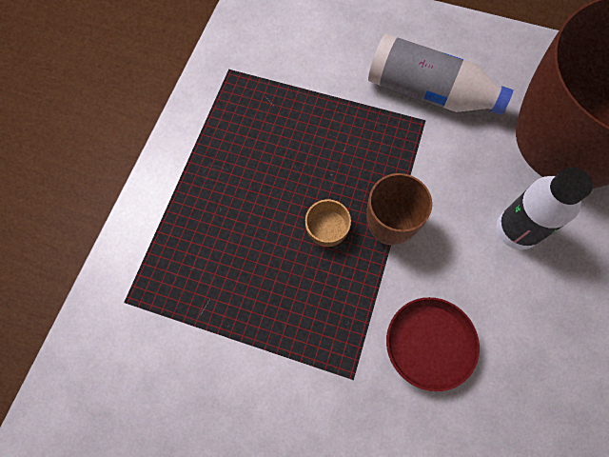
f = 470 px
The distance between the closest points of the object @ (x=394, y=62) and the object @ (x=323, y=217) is 16.2 centimeters.
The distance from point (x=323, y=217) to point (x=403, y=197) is 9.1 centimeters.
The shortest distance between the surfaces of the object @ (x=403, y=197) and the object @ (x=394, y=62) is 12.4 centimeters.
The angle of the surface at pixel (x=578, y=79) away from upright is 13 degrees.
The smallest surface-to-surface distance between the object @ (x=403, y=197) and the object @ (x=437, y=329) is 6.0 centimeters.
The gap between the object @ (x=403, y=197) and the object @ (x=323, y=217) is 1.7 centimeters.
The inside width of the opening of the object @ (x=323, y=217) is 4.5 centimeters.
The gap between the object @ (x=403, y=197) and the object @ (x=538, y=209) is 8.6 centimeters.
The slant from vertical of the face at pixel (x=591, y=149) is 3 degrees.
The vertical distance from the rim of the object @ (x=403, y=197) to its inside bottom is 6.0 centimeters.
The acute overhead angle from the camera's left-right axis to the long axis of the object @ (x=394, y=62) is 24 degrees.
